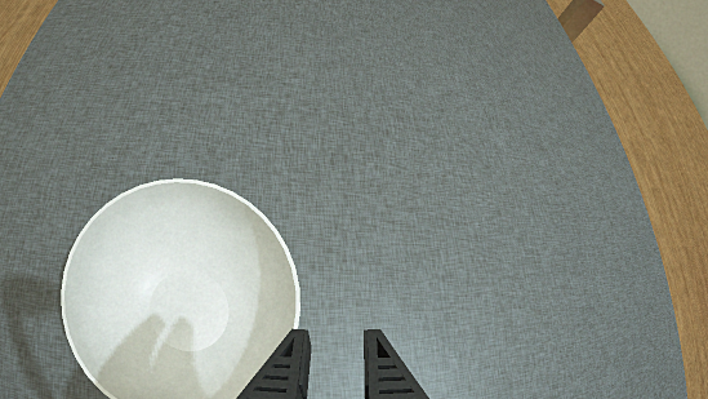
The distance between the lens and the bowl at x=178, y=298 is 30.5 cm.
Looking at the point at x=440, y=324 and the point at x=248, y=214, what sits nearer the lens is the point at x=248, y=214.
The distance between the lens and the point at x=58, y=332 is 25.8 cm.
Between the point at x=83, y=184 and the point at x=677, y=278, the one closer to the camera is the point at x=83, y=184.
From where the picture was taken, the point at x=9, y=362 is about 22.7 cm away.
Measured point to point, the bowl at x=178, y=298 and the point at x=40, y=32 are 43.8 cm apart.
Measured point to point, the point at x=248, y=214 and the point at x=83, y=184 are 19.7 cm apart.
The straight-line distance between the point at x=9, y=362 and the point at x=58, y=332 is 6.7 cm.
